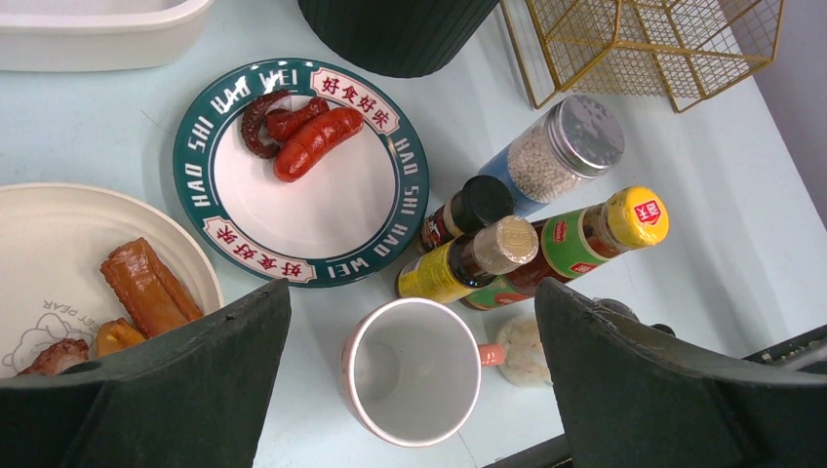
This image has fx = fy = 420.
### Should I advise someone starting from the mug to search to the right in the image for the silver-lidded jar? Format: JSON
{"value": "yes"}

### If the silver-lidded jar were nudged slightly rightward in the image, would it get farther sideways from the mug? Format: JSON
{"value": "yes"}

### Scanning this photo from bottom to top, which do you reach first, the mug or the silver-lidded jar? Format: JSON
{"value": "the mug"}

